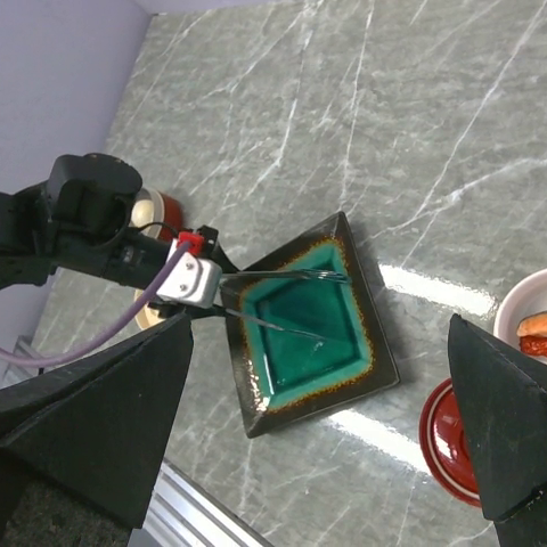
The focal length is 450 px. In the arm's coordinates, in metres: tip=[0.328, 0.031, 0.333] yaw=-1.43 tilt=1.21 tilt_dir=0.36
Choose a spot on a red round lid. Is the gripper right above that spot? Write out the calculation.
Red round lid: pixel (442, 439)
Where the gripper would land: (508, 372)
Offset right in the picture ≈ -0.064 m
Offset up in the picture ≈ -0.061 m
Picture right, in the arm's axes = (cos(yaw), sin(yaw)) = (cos(-1.43), sin(-1.43)) = (0.140, -0.990)
Picture up, in the arm's axes = (-sin(yaw), cos(yaw)) = (0.990, 0.140)
Move = offset right * picture right + offset up * picture up = -0.064 * (0.140, -0.990) + (-0.061) * (0.990, 0.140) = (-0.069, 0.055) m
Goal = tip + move = (0.328, 0.031) + (-0.069, 0.055) = (0.259, 0.086) m
Length of the move = sqrt((-0.069)^2 + 0.055^2) = 0.088 m
Lined up (within 0.02 m)? 0.088 >= 0.02, so no
